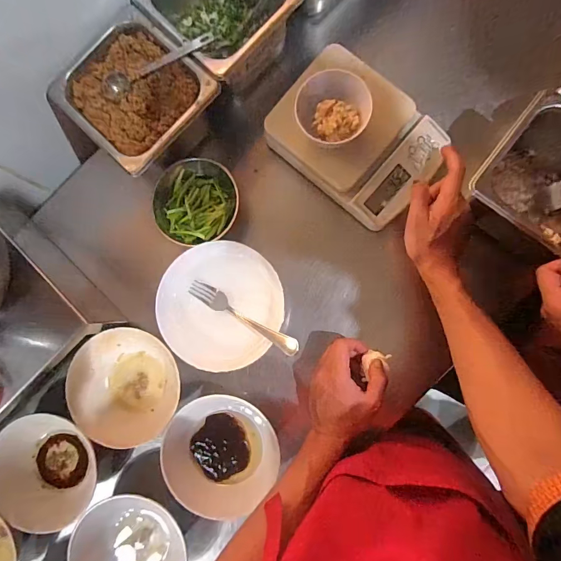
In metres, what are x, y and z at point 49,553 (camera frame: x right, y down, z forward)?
(-0.342, 0.406, 0.532)

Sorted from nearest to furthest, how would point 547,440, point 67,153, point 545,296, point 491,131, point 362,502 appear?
point 547,440 → point 362,502 → point 545,296 → point 491,131 → point 67,153

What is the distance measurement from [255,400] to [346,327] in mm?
167

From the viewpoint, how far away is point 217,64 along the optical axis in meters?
0.473

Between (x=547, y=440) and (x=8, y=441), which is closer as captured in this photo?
(x=547, y=440)

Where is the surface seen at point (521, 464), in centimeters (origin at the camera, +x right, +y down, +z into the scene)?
(21.4, 16.3, 32.5)

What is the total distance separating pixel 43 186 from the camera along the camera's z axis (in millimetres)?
614

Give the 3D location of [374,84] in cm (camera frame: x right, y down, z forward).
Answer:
(12.4, -25.5, 49.9)

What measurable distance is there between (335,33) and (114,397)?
67.1 cm

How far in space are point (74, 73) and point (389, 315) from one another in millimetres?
528

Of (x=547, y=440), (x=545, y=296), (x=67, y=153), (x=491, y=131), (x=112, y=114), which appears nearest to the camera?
(x=547, y=440)

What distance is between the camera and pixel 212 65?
471mm

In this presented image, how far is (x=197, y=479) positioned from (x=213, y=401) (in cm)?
10.1

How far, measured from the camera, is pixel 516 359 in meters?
0.385

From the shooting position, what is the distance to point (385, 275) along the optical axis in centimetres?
51.7

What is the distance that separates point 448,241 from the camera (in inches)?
17.80

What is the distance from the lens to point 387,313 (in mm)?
517

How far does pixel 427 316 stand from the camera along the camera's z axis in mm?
509

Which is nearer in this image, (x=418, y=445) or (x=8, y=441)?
(x=418, y=445)

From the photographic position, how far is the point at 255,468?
0.498 meters

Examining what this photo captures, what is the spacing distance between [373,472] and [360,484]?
0.022 metres

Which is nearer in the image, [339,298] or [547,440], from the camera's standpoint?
[547,440]

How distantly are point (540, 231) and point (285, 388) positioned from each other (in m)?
0.364
